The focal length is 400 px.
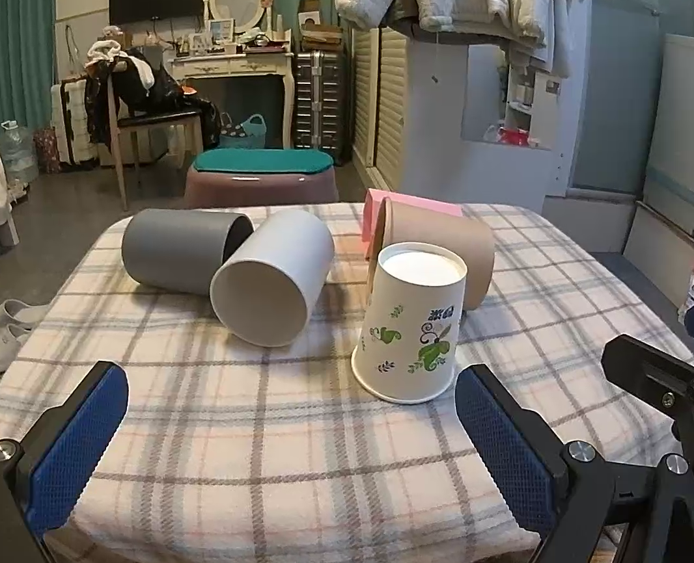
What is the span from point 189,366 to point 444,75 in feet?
4.01

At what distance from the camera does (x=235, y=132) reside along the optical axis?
194.0 centimetres

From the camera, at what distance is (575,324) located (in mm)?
318

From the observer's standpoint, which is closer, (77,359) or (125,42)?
(77,359)

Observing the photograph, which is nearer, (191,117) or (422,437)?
(422,437)

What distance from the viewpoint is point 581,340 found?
0.30m

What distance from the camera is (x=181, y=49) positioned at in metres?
2.07

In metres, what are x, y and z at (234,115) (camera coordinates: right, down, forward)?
(-0.726, -1.103, 2.421)

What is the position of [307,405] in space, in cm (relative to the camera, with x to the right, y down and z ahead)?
(-2.3, 7.7, 24.0)

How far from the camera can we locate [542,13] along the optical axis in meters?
0.82

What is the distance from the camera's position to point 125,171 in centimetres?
221.5

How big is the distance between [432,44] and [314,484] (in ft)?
4.14

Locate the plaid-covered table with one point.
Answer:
(280, 432)

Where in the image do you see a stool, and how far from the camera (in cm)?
(260, 179), 76.3 cm

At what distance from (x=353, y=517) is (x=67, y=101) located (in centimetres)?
287.8

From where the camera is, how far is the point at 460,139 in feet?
4.16

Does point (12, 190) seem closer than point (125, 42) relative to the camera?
Yes

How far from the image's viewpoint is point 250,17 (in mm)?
2156

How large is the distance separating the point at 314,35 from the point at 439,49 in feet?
4.13
